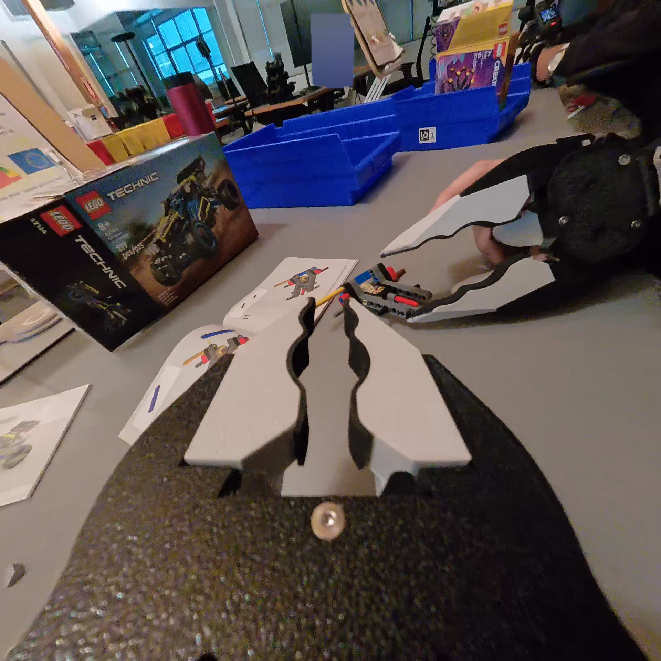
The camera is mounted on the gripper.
(1) Please estimate how far the point at (130, 296) lies from the point at (552, 416). Use cm. Use a full sentence.
Solution: The real-world distance between the point at (130, 296) and the point at (552, 416) is approximately 38.6 cm.
(2) What's the camera depth reading for the point at (654, 37)? Use cm. Use a full sentence.
Solution: The point at (654, 37) is at a depth of 59.0 cm.
(3) how far away is the point at (50, 431) from the camera in this shot
Use cm. Use a full sentence.
Solution: Measured from the camera, the point at (50, 431) is 24.2 cm away.
